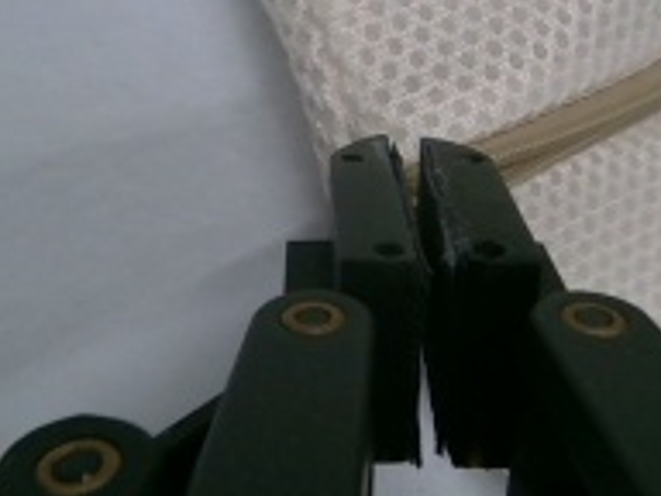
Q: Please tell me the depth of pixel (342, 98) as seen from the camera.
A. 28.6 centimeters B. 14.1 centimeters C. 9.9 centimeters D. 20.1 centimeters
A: B. 14.1 centimeters
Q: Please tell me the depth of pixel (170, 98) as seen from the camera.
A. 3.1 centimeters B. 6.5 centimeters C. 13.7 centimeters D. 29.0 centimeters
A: C. 13.7 centimeters
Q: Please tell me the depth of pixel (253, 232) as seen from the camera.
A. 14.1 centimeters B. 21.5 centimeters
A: A. 14.1 centimeters
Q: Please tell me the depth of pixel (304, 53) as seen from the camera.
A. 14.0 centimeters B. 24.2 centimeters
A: A. 14.0 centimeters
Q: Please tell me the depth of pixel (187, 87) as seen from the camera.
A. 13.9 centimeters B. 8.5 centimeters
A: A. 13.9 centimeters
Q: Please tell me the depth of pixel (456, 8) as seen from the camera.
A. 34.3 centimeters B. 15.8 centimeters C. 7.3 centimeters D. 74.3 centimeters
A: B. 15.8 centimeters
